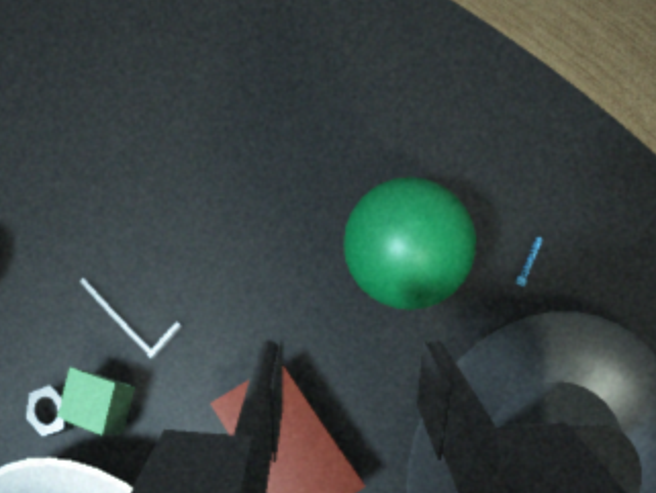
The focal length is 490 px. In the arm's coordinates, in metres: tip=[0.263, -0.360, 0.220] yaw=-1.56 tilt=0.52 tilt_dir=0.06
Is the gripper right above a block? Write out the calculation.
Block: pixel (301, 459)
Spot straight below the gripper: (339, 391)
Offset right in the picture ≈ -0.018 m
Offset up in the picture ≈ -0.035 m
Picture right, in the arm's axes = (cos(yaw), sin(yaw)) = (cos(-1.56), sin(-1.56)) = (0.011, -1.000)
Picture up, in the arm's axes = (-sin(yaw), cos(yaw)) = (1.000, 0.011)
Move = offset right × picture right + offset up × picture up = -0.018 × (0.011, -1.000) + (-0.035) × (1.000, 0.011) = (-0.035, 0.018) m
Goal = tip + move = (0.263, -0.360) + (-0.035, 0.018) = (0.228, -0.342) m
Distance to move = √((-0.035)² + 0.018²) = 0.039 m
Lined up (within 0.02 m)? 0.039 ≥ 0.02, so no
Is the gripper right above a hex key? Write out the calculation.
Hex key: pixel (127, 328)
Spot straight below the gripper: (339, 391)
Offset right in the picture ≈ -0.120 m
Offset up in the picture ≈ 0.029 m
Picture right, in the arm's axes = (cos(yaw), sin(yaw)) = (cos(-1.56), sin(-1.56)) = (0.011, -1.000)
Picture up, in the arm's axes = (-sin(yaw), cos(yaw)) = (1.000, 0.011)
Move = offset right × picture right + offset up × picture up = -0.120 × (0.011, -1.000) + 0.029 × (1.000, 0.011) = (0.028, 0.120) m
Goal = tip + move = (0.263, -0.360) + (0.028, 0.120) = (0.291, -0.240) m
Distance to move = √(0.028² + 0.120²) = 0.123 m
Lined up (within 0.02 m)? 0.123 ≥ 0.02, so no
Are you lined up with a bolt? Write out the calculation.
Bolt: pixel (528, 264)
Spot straight below the gripper: (339, 391)
Offset right in the picture ≈ 0.111 m
Offset up in the picture ≈ 0.069 m
Picture right, in the arm's axes = (cos(yaw), sin(yaw)) = (cos(-1.56), sin(-1.56)) = (0.011, -1.000)
Picture up, in the arm's axes = (-sin(yaw), cos(yaw)) = (1.000, 0.011)
Move = offset right × picture right + offset up × picture up = 0.111 × (0.011, -1.000) + 0.069 × (1.000, 0.011) = (0.070, -0.110) m
Goal = tip + move = (0.263, -0.360) + (0.070, -0.110) = (0.333, -0.470) m
Distance to move = √(0.070² + (-0.110)²) = 0.130 m
Lined up (within 0.02 m)? 0.130 ≥ 0.02, so no
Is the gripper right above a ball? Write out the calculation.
Ball: pixel (409, 244)
Spot straight below the gripper: (339, 391)
Offset right in the picture ≈ 0.029 m
Offset up in the picture ≈ 0.061 m
Picture right, in the arm's axes = (cos(yaw), sin(yaw)) = (cos(-1.56), sin(-1.56)) = (0.011, -1.000)
Picture up, in the arm's axes = (-sin(yaw), cos(yaw)) = (1.000, 0.011)
Move = offset right × picture right + offset up × picture up = 0.029 × (0.011, -1.000) + 0.061 × (1.000, 0.011) = (0.061, -0.028) m
Goal = tip + move = (0.263, -0.360) + (0.061, -0.028) = (0.324, -0.388) m
Distance to move = √(0.061² + (-0.028)²) = 0.067 m
Lined up (within 0.02 m)? 0.067 ≥ 0.02, so no
